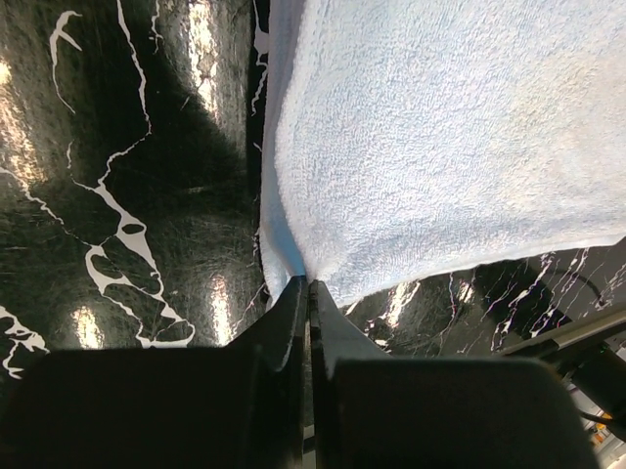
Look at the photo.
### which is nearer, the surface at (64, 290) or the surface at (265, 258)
surface at (64, 290)

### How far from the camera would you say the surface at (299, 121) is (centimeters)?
14.5

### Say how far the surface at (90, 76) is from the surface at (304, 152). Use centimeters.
7.6

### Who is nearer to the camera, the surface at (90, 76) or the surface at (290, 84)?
surface at (90, 76)

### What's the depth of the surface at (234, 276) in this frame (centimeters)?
17.7

